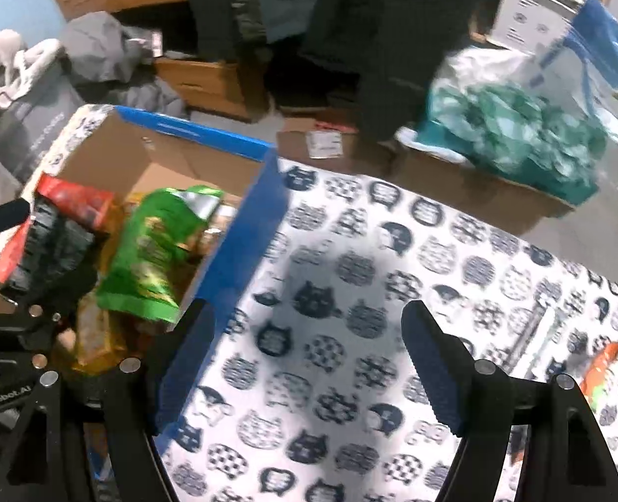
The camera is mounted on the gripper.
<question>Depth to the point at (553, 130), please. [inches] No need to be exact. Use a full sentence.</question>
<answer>The distance between the lens and the point at (553, 130) is 12 inches.</answer>
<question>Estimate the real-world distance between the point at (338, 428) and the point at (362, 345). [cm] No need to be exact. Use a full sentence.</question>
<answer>Taking depth into account, the point at (338, 428) and the point at (362, 345) are 8 centimetres apart.</answer>
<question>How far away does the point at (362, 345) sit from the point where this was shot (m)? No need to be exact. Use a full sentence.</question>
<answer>Along the camera's viewing axis, the point at (362, 345) is 0.27 metres out.</answer>
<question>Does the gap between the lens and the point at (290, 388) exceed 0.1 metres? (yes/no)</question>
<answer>Yes</answer>
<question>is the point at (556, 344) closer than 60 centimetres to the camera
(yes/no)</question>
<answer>Yes</answer>
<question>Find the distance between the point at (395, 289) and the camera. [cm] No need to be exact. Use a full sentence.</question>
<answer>The camera sees the point at (395, 289) at a depth of 29 centimetres.</answer>
